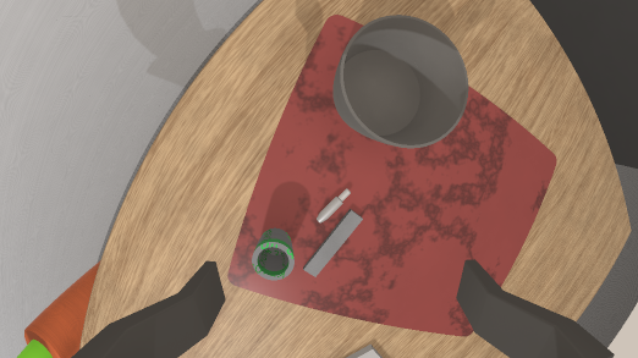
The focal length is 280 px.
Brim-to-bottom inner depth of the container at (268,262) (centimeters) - 3 cm
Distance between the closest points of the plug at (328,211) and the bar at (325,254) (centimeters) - 1 cm
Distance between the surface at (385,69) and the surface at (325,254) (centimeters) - 17 cm
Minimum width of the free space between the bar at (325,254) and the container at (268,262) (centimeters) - 2 cm
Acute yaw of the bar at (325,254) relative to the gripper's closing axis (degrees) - 51 deg
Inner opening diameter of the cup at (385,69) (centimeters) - 8 cm
